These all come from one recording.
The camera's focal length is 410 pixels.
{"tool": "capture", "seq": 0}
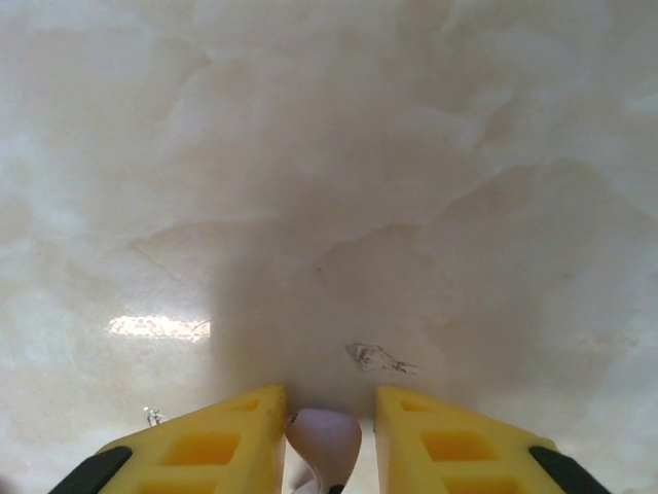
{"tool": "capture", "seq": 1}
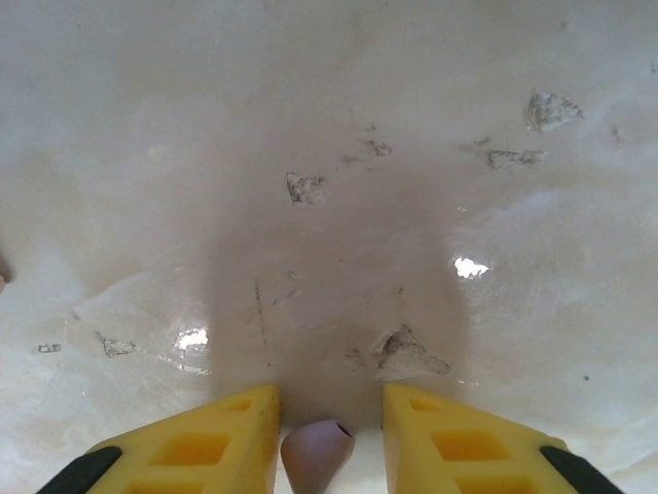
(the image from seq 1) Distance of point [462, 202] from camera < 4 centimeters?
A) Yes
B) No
B
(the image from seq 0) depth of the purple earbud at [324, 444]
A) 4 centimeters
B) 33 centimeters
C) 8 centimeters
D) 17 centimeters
C
